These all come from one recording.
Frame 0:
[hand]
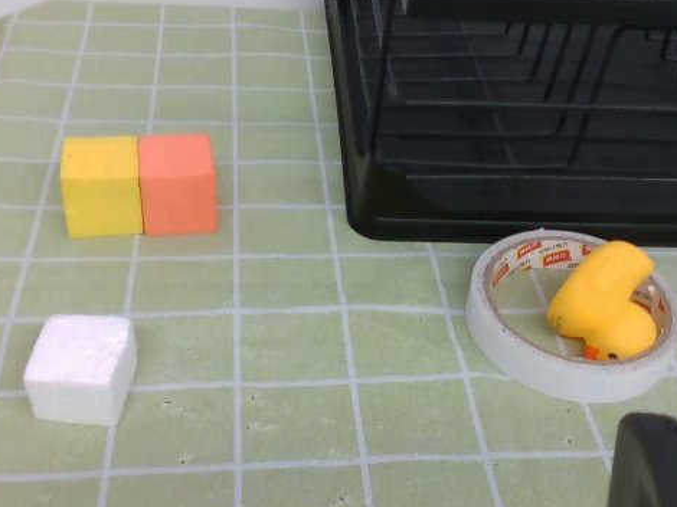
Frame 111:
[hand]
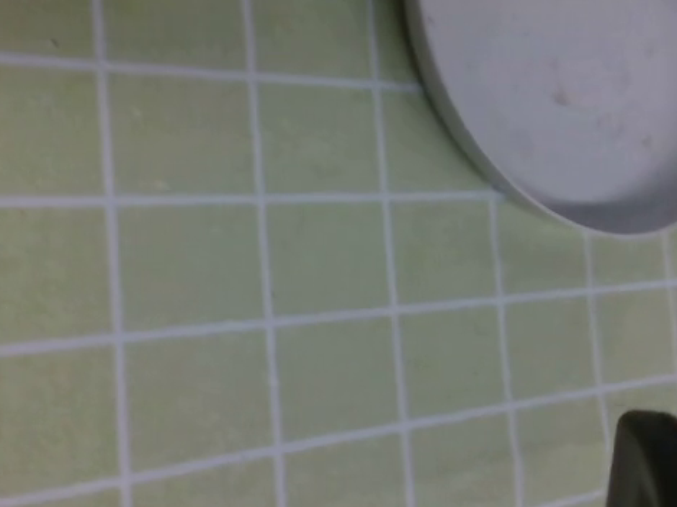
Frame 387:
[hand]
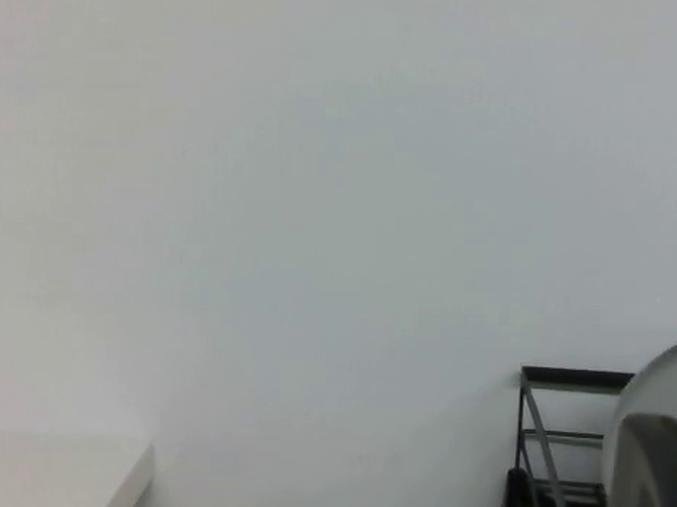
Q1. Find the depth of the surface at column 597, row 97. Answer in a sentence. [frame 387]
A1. The depth at the surface at column 597, row 97 is 65.8 centimeters.

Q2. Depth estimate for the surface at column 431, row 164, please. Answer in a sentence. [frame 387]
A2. The photo places the surface at column 431, row 164 at a depth of 68.3 centimeters.

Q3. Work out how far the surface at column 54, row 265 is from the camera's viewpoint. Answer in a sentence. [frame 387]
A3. The surface at column 54, row 265 sits 73.6 centimeters from the camera.

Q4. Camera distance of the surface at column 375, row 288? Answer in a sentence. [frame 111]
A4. By my estimate, the surface at column 375, row 288 is 29.9 centimeters from the camera.

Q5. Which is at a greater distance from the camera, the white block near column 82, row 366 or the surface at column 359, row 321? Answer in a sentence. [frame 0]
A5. Of the white block near column 82, row 366 and the surface at column 359, row 321, the one with the larger depth is the surface at column 359, row 321.

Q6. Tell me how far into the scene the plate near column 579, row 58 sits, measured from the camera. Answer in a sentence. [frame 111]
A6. The estimated depth of the plate near column 579, row 58 from the camera is 37.3 centimeters.

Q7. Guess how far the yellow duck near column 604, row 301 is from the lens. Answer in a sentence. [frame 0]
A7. Relative to the camera, the yellow duck near column 604, row 301 sits at a depth of 38.7 centimeters.

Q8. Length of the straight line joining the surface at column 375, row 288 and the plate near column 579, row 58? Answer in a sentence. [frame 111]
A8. As the crow flies, the surface at column 375, row 288 to the plate near column 579, row 58 is 15.1 centimeters.

